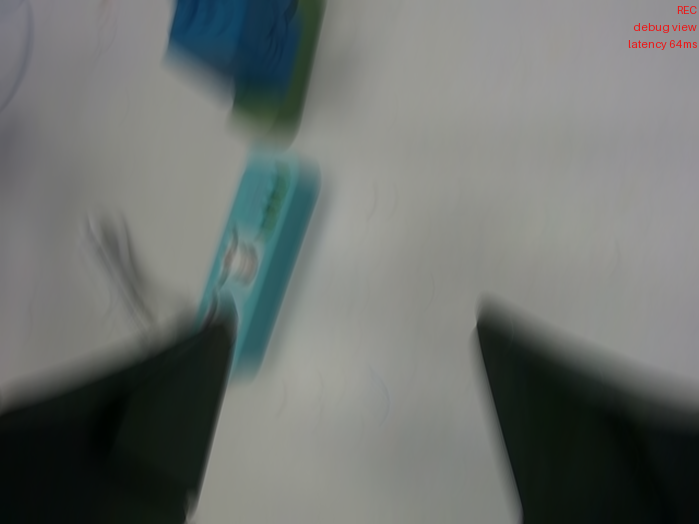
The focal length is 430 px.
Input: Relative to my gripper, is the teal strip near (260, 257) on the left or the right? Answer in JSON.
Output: {"answer": "left"}
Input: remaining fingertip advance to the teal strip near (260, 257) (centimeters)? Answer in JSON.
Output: {"answer_cm": 11.8}
